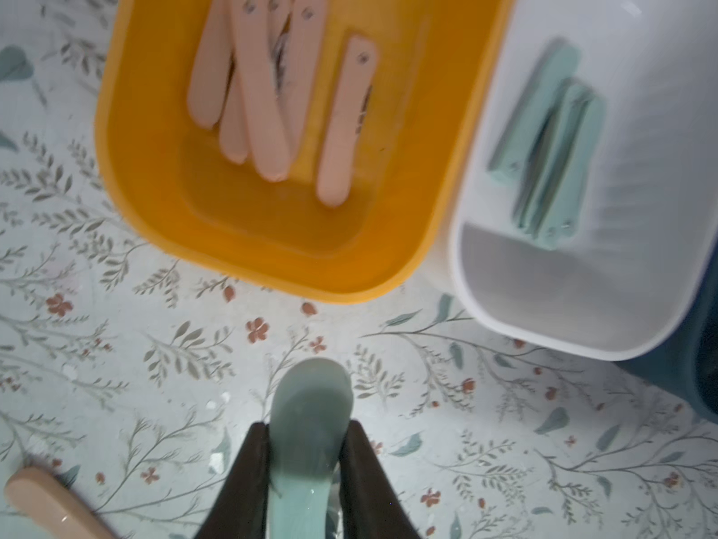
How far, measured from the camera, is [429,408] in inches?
9.49

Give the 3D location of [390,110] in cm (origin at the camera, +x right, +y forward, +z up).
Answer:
(1.9, 20.6, 9.9)

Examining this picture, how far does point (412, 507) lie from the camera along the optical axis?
0.248 m

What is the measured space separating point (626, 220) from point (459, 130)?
0.171m

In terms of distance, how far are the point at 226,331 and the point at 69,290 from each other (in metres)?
0.101

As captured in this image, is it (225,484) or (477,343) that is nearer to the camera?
(225,484)

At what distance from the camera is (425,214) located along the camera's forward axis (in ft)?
0.534

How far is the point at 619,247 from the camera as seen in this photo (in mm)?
249

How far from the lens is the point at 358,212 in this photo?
0.209m

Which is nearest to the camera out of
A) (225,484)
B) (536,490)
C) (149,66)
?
(225,484)

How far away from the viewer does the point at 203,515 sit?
0.206 metres

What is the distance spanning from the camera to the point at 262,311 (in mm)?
199

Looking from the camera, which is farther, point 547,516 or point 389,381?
point 547,516

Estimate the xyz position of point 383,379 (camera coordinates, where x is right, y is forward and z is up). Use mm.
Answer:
(16, 229, -76)

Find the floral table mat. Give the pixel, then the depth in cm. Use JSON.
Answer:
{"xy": [42, 327], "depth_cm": 16.5}

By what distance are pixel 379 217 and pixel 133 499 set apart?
25.2 cm

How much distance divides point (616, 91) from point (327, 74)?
0.654 feet

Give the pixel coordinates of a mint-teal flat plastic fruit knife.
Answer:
[312, 405]

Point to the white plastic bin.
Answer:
(518, 308)

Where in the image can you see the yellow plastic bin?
[145,196]

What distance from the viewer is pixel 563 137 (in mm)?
221
